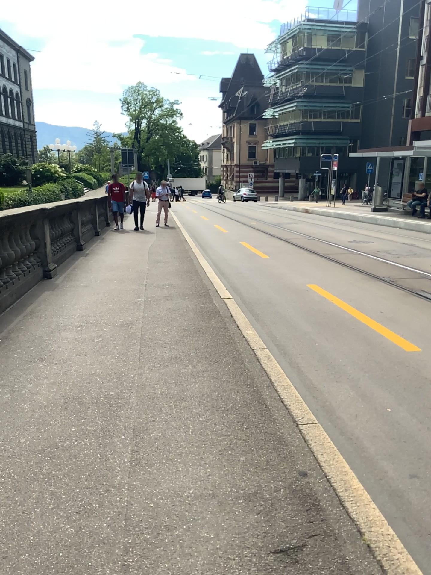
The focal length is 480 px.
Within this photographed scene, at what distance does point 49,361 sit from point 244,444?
78.9 inches

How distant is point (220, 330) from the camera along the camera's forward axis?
192 inches

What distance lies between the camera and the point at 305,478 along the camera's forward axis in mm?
2396

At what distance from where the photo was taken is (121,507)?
2154 millimetres

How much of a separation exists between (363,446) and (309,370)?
4.03ft

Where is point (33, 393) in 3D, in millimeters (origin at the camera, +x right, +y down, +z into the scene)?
(-1263, 781, 3322)

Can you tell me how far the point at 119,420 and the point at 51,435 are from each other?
1.33 ft

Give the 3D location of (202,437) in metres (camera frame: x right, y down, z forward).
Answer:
(-0.07, 0.91, 2.77)

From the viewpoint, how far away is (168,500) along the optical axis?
2.21 metres

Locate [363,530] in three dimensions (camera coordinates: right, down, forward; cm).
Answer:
(64, 107, 204)

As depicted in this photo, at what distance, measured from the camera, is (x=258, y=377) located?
3684 mm

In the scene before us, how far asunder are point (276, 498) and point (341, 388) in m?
1.65

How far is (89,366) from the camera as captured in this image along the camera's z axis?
151 inches

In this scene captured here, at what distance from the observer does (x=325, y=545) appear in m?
1.94

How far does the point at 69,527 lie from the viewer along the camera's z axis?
79.4 inches

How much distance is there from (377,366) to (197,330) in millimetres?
1747

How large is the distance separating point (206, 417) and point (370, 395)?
136 cm

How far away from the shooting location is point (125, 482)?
7.66ft
